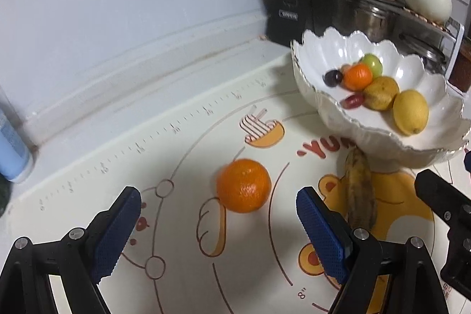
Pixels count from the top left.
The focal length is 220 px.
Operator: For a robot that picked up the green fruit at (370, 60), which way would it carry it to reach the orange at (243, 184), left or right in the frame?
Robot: left
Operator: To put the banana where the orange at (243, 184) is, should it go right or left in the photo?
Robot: left
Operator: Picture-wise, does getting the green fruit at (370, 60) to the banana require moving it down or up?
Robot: down
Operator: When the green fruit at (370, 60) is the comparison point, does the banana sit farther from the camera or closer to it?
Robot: closer
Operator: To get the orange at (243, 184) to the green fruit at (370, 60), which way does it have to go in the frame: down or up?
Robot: up
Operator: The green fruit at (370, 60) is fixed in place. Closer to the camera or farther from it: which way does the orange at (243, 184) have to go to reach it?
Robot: farther
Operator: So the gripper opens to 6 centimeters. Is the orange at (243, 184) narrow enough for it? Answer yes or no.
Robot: yes
